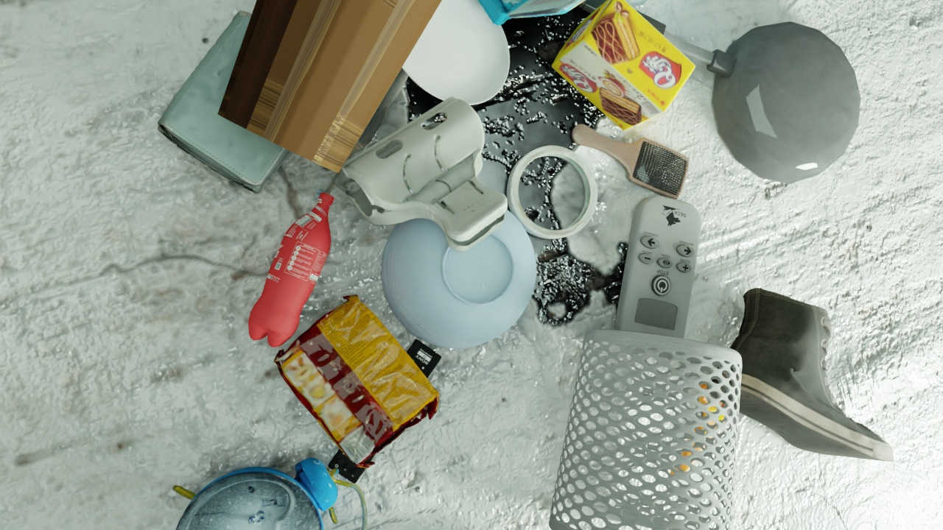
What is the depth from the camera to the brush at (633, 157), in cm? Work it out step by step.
Opposite edges: (572, 131), (685, 179)
Physical size parallel to the image plane ≈ 12.7 cm
Apparent size = √((685 − 572)² + (179 − 131)²) = 123 px
Focal length ≈ 680 px
Depth = focal length × physical size / apparent size = 680 × 12.7 / 123 = 70.2 cm
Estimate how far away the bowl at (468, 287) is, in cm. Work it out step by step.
Opposite edges: (381, 279), (536, 279)
Physical size parallel to the image plane ≈ 14.1 cm
Apparent size = 536 − 381 = 155 px
Depth = focal length × physical size / apparent size = 680 × 14.1 / 155 = 61.9 cm
